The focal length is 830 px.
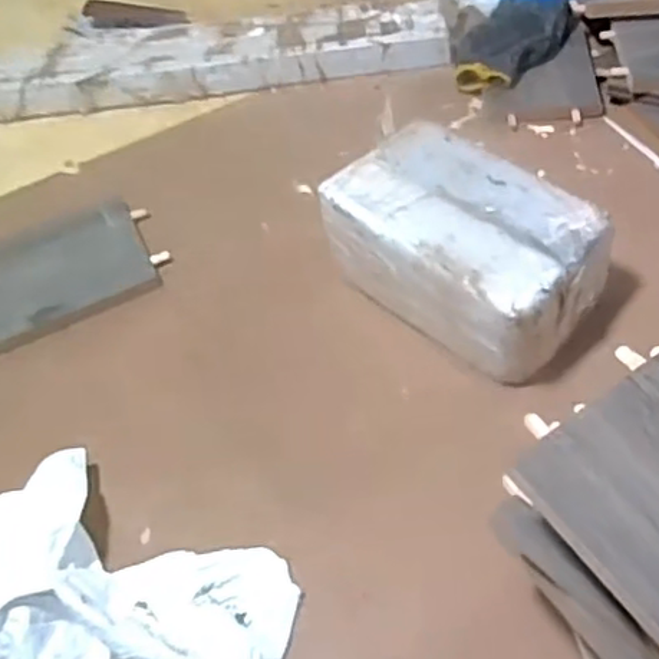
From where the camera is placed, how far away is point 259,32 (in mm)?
900

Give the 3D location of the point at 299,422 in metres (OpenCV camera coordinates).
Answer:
(-0.019, 0.072, 0.653)

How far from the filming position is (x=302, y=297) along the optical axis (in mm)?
725

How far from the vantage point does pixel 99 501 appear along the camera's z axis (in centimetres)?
63.4

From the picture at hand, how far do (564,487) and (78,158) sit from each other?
0.67 metres

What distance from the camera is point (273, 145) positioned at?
2.770 feet

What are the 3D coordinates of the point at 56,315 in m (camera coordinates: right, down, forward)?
(-0.220, -0.012, 0.735)

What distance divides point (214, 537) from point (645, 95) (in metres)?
0.58

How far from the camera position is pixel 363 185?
647 mm

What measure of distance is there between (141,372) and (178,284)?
0.305 feet

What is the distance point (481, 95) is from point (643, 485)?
0.57 meters

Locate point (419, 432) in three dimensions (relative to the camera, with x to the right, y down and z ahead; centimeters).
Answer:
(7.1, 7.9, 62.5)

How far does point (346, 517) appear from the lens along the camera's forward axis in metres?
0.60

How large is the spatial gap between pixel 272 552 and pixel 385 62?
20.91 inches

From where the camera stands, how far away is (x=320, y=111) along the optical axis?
868 mm

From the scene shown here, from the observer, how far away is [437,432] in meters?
0.62

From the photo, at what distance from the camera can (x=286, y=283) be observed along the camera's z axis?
737mm

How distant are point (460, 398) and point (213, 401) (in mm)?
195

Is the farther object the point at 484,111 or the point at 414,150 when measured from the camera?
the point at 484,111

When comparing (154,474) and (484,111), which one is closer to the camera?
(154,474)
